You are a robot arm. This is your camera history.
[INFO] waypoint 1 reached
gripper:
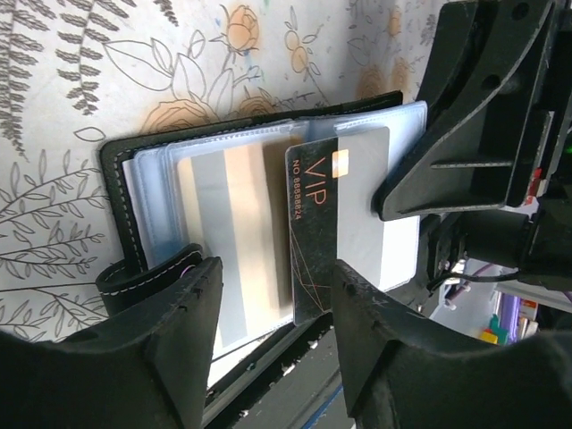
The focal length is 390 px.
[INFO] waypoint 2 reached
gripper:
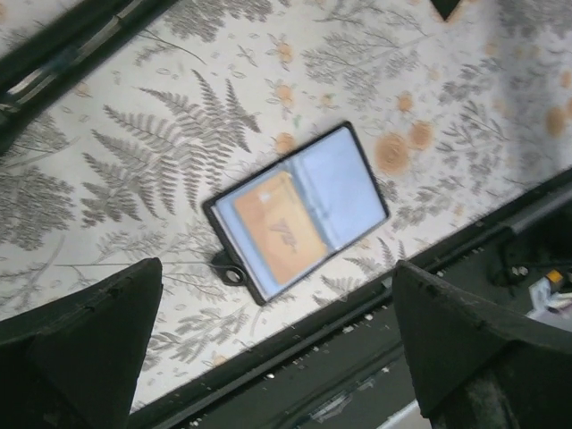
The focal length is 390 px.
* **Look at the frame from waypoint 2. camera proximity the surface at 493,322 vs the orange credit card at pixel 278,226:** the surface at 493,322
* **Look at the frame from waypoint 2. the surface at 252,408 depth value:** 34.0 cm
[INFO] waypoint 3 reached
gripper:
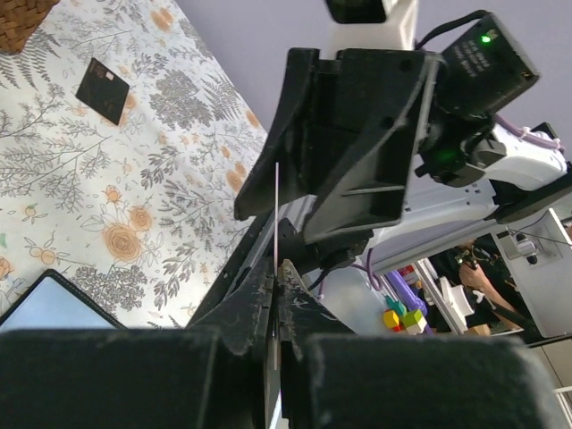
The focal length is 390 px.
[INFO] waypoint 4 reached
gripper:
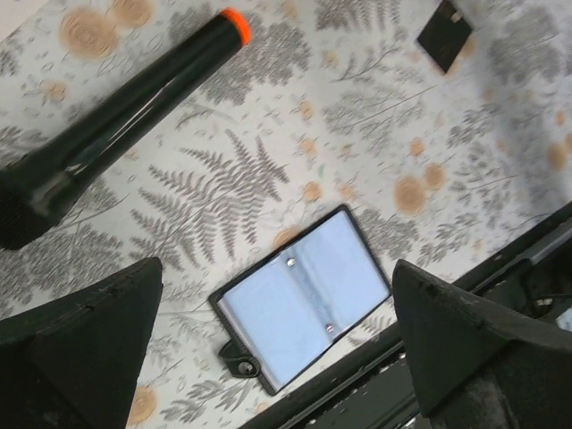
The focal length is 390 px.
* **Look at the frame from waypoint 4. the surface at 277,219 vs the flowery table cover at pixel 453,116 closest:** the surface at 277,219
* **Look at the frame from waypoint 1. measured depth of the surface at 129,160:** 12.5 cm
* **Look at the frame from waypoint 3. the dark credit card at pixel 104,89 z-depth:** 45.8 cm
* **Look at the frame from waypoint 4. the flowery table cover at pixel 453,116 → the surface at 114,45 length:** 35.5 cm
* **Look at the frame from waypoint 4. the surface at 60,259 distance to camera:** 27.1 cm
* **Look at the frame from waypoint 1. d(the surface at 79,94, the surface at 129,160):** 2.4 cm
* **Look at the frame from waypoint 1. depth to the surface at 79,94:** 11.5 cm
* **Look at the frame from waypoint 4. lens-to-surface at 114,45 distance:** 29.6 cm
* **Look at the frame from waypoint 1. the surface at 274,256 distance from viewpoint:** 16.9 cm
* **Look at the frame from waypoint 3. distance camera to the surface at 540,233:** 99.4 cm
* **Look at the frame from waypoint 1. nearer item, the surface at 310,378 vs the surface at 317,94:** the surface at 317,94
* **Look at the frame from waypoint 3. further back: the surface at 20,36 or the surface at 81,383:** the surface at 20,36
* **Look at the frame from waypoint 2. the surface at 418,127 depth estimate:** 39.4 cm
